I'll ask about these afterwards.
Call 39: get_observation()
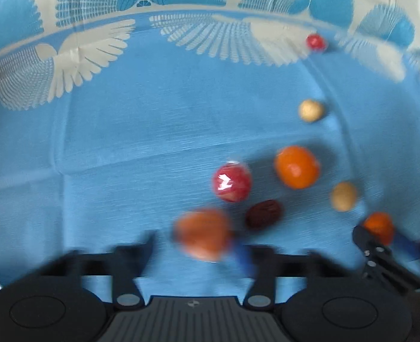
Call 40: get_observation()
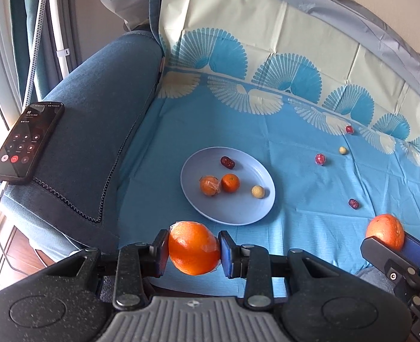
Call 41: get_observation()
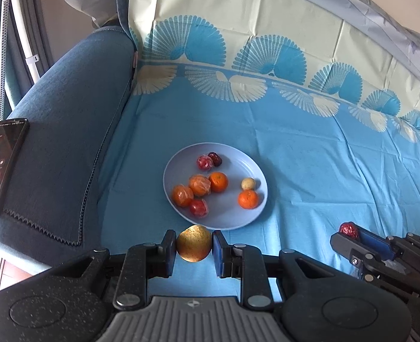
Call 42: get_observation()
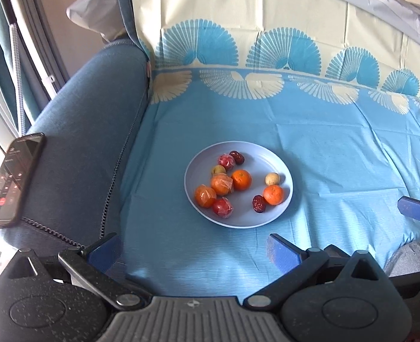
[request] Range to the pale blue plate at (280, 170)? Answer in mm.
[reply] 408
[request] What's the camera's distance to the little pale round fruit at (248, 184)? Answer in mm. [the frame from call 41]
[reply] 412
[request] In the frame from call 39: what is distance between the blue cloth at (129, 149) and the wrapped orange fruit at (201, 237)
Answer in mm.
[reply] 110
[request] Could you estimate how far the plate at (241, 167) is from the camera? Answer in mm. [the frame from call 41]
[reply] 453
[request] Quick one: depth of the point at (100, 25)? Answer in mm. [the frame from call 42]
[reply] 542
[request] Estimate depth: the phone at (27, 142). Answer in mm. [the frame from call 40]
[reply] 231
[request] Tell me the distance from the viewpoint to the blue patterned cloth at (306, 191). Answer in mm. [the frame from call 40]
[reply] 487
